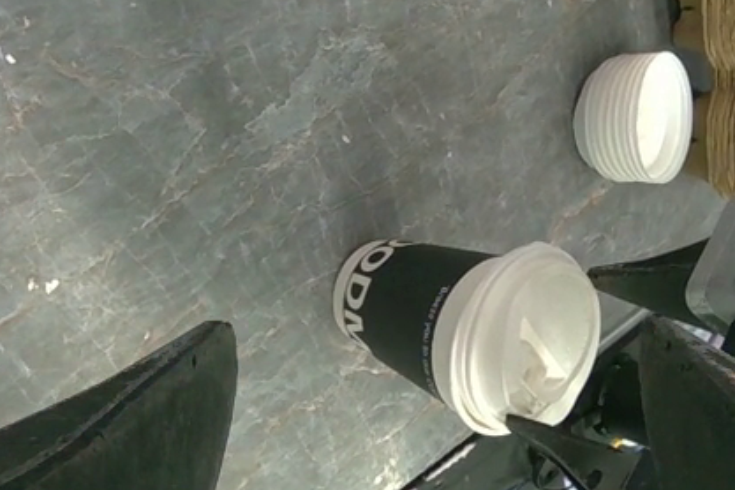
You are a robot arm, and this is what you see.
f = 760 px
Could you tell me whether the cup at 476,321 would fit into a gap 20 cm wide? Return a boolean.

True

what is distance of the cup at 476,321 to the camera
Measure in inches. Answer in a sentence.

The camera is separated from the cup at 476,321 by 13.1 in.

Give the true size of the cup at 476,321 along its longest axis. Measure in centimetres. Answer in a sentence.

The estimate for the length of the cup at 476,321 is 13.4 cm.

